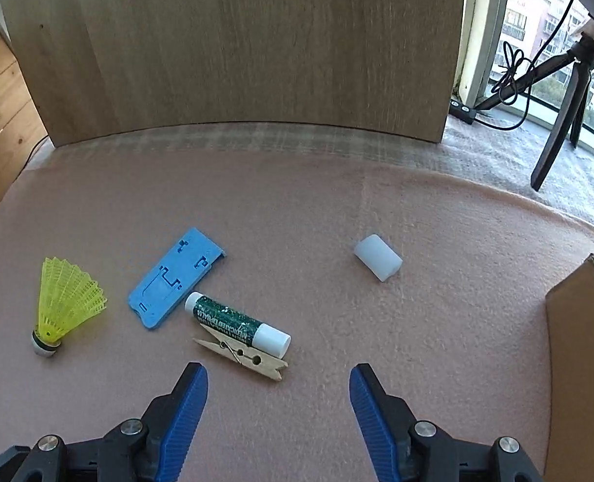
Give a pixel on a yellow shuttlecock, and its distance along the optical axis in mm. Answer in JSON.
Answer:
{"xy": [65, 308], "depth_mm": 171}

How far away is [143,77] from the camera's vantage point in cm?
27.6

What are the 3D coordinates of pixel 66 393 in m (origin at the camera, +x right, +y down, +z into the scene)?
(-0.181, 0.111, 0.161)

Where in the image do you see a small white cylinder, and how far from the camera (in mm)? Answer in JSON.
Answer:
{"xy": [378, 257], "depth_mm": 193}

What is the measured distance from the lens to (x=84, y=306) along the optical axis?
0.186 meters

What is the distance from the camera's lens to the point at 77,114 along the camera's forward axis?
1.044 ft

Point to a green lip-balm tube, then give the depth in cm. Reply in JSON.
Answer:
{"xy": [238, 323], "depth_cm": 17.1}

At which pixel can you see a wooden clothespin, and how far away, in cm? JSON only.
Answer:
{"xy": [242, 352], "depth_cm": 16.6}

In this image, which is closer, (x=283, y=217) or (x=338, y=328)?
(x=338, y=328)

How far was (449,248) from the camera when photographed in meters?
0.205

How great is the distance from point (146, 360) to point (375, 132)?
28.5 centimetres

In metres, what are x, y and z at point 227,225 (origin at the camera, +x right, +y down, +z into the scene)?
(-0.053, -0.013, 0.230)

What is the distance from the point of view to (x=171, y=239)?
0.751 feet

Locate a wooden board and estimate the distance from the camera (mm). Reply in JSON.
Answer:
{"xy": [227, 37], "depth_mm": 236}

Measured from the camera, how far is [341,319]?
183mm

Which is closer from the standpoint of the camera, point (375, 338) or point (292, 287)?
point (375, 338)

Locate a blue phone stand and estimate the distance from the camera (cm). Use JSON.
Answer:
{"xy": [174, 285], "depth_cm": 19.8}

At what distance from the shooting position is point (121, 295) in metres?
0.204

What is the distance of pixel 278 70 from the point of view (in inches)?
10.11

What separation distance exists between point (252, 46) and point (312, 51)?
0.181ft

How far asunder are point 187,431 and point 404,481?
0.068 metres

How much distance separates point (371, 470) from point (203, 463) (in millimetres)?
101

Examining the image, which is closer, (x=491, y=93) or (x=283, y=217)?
(x=283, y=217)
